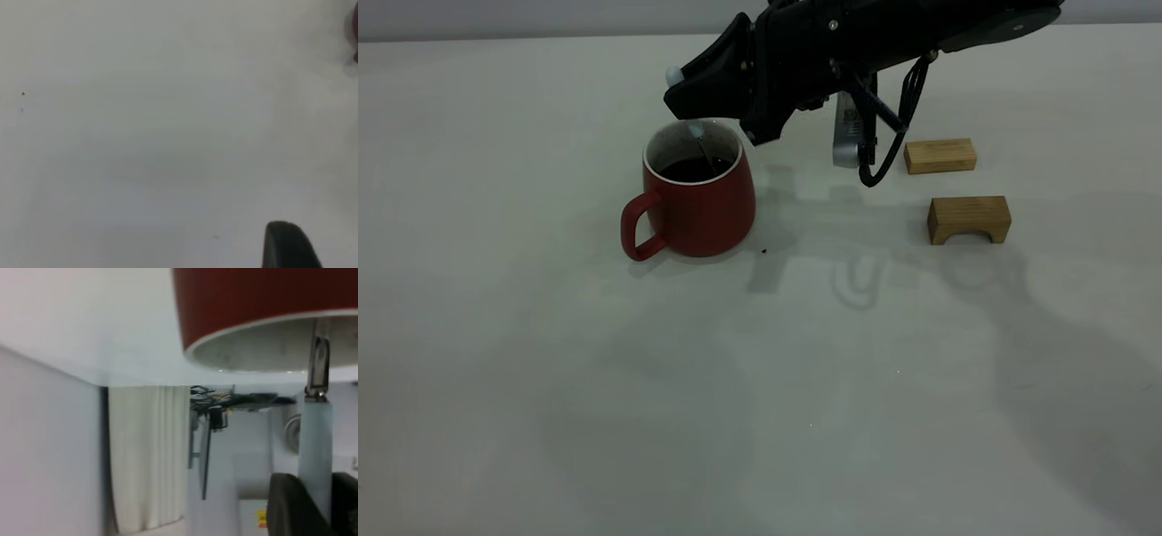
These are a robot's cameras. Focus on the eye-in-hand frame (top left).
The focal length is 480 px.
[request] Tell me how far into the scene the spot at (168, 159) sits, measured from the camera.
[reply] about 0.516 metres
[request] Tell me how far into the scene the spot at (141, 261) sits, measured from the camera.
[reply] about 0.467 metres
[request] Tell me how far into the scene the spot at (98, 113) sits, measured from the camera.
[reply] about 0.537 metres
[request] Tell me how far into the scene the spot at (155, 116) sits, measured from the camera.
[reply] about 0.538 metres
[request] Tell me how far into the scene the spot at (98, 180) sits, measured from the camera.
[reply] about 0.502 metres
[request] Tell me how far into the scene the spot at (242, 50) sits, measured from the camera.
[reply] about 0.581 metres
